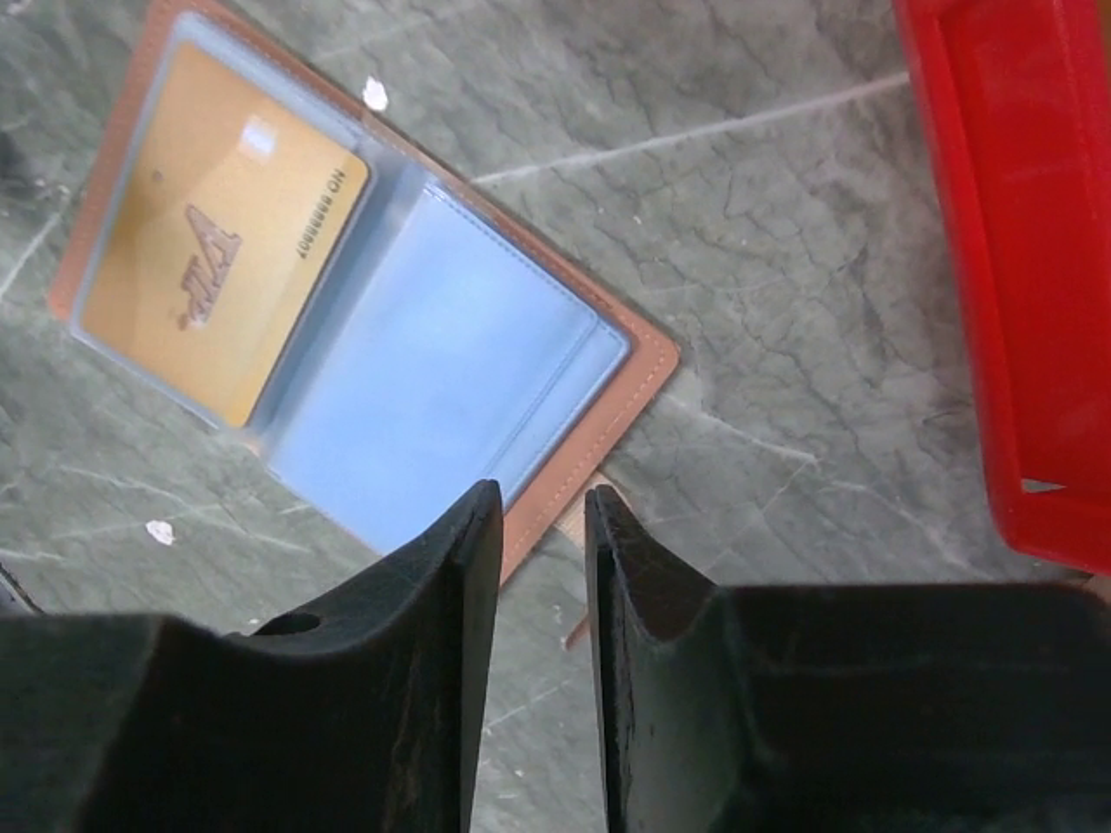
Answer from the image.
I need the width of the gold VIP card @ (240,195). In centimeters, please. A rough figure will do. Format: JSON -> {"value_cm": 6}
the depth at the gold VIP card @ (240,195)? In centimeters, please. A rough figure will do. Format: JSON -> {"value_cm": 17}
